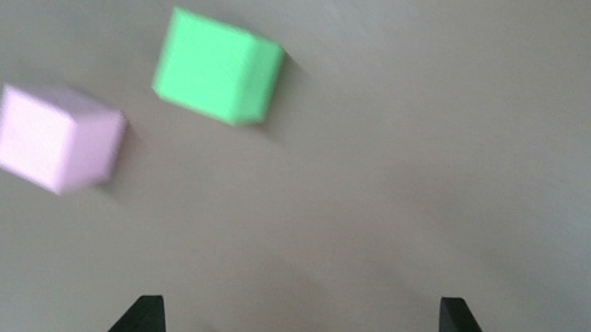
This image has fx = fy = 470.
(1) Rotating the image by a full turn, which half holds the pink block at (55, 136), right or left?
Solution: left
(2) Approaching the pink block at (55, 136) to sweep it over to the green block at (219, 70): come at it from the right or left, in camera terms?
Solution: left
